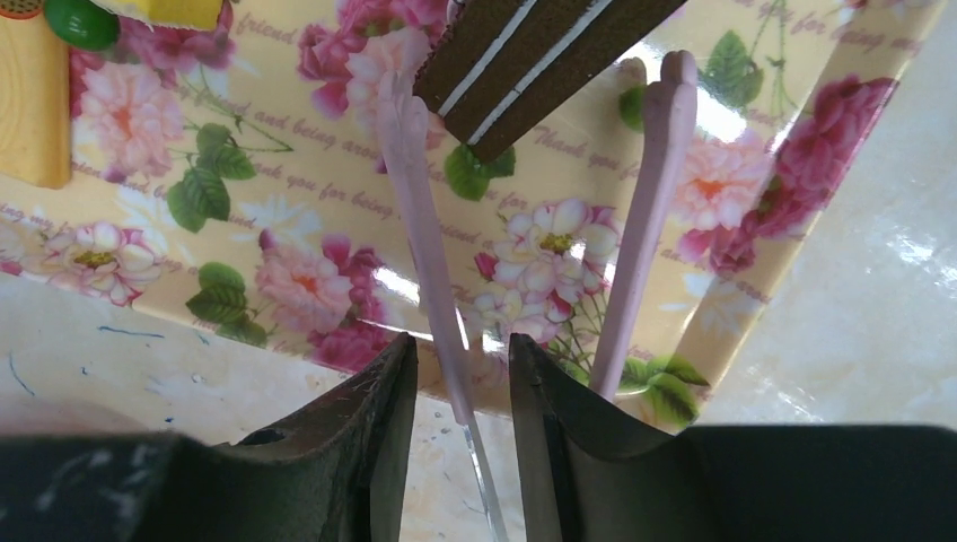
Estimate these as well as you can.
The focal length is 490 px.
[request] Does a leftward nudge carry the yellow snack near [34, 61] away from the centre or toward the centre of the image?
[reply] away from the centre
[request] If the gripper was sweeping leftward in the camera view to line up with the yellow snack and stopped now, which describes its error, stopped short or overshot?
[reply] stopped short
